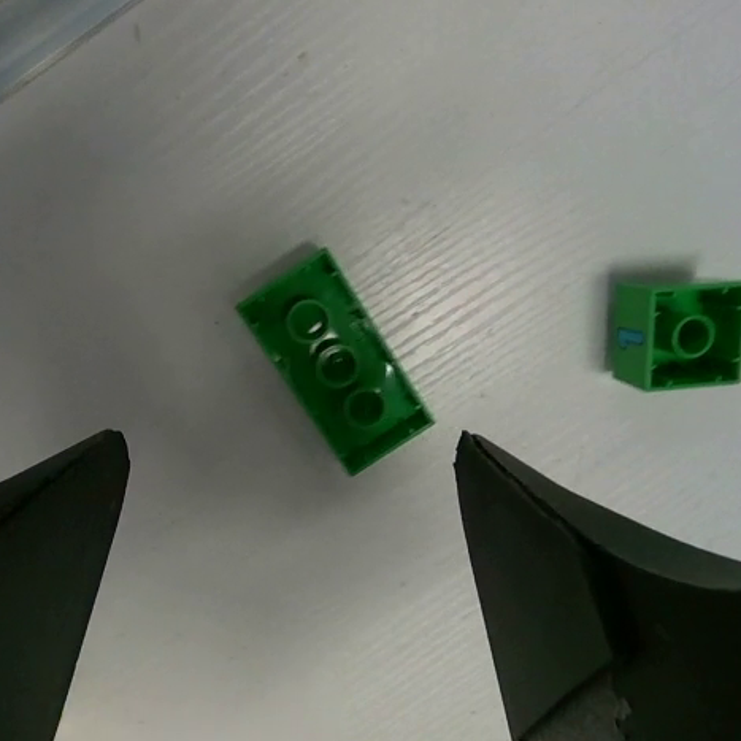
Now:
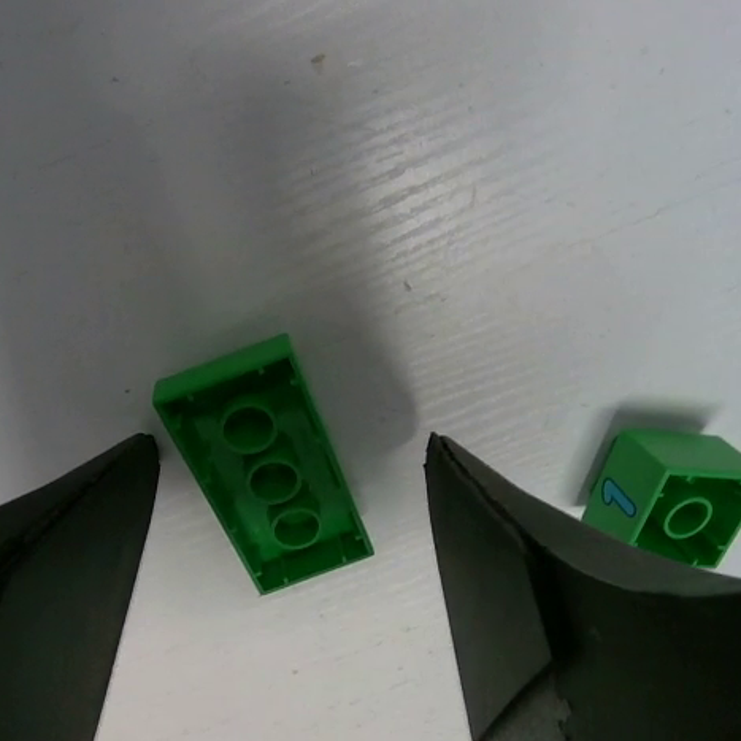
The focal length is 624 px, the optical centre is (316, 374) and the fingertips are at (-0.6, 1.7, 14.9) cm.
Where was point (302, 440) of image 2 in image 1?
[353, 326]
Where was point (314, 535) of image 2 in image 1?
[382, 412]
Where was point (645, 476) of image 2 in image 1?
[642, 307]
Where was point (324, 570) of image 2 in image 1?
[397, 444]
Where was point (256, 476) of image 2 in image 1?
[323, 364]
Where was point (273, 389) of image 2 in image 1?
[321, 283]
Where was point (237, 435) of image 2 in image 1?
[301, 328]
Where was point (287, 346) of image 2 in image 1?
[324, 244]
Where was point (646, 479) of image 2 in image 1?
[643, 308]
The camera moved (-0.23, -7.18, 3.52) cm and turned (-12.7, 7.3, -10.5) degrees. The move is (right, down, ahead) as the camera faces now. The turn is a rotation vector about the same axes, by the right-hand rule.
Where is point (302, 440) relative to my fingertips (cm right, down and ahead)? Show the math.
Match in image 1: (353, 326)
Lens distortion: small
Without the rotation = (353, 326) rotated by (12.7, -7.3, 10.5) degrees = (295, 183)
Parallax in y = 183 − 440 = -257 px
Pixels from centre = 183 − 374 = -191 px
Depth = (focal length × move down − pixels from centre × move ahead) ÷ parallax = (624 × (-7.18) − (-191) × 3.52) ÷ (-257) = (-4480.32 − (-672.32)) ÷ (-257) = -3808 ÷ (-257) = 14.8 cm
Right of the camera = (x − centre x) × depth ÷ focal length = (302 − 316) × 14.8 ÷ 624 = -0.3 cm
Down from the camera = (y − centre y) × depth ÷ focal length = (440 − 374) × 14.8 ÷ 624 = 1.6 cm
From the fingertips = (right, down, depth) − fingertips = (-0.3, 1.6, 14.8) − (-0.6, 1.7, 14.9) = (0.3, -0.1, -0.1) cm
Between the fingers? yes
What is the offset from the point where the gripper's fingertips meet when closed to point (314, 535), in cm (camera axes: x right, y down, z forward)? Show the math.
Match in image 1: (382, 412)
Lens distortion: small
Without the rotation = (382, 412) rotated by (12.7, -7.3, 10.5) degrees = (307, 278)
Parallax in y = 278 − 535 = -257 px
Pixels from centre = 278 − 374 = -96 px
Depth = (focal length × move down − pixels from centre × move ahead) ÷ parallax = (624 × (-7.18) − (-96) × 3.52) ÷ (-257) = (-4480.32 − (-337.92)) ÷ (-257) = -4142.4 ÷ (-257) = 16.1 cm
Right of the camera = (x − centre x) × depth ÷ focal length = (314 − 316) × 16.1 ÷ 624 = -0.1 cm
Down from the camera = (y − centre y) × depth ÷ focal length = (535 − 374) × 16.1 ÷ 624 = 4.2 cm
From the fingertips = (right, down, depth) − fingertips = (-0.1, 4.2, 16.1) − (-0.6, 1.7, 14.9) = (0.5, 2.5, 1.2) cm
Between the fingers? no
